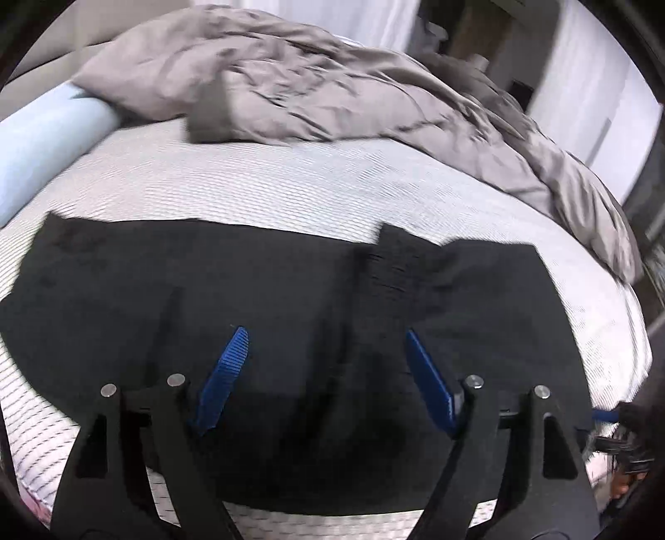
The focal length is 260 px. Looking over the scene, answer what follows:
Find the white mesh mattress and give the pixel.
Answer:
[290, 187]

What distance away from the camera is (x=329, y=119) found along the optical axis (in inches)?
19.24

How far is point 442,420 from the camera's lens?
67 millimetres

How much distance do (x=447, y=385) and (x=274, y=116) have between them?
1.625 feet

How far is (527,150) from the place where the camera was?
54.8 cm

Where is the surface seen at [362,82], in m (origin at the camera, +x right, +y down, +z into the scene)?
(0.092, -0.458, 0.522)

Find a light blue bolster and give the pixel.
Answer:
[45, 133]

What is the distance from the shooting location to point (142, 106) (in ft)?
1.337

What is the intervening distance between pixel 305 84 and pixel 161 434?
65.3 cm

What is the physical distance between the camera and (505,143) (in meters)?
0.567

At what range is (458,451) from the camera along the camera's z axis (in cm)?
4.6

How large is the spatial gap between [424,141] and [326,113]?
274 millimetres

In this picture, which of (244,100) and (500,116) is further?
(500,116)

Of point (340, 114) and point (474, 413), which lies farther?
point (340, 114)

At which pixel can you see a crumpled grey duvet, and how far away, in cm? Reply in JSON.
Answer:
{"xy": [332, 83], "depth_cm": 50.8}

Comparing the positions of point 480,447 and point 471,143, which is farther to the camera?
point 471,143

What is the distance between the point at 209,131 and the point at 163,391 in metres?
0.453

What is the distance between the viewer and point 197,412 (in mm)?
64

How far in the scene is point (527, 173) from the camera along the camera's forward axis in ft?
1.775

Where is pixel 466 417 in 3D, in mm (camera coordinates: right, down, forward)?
(43, 45, 60)

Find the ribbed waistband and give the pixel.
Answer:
[390, 266]
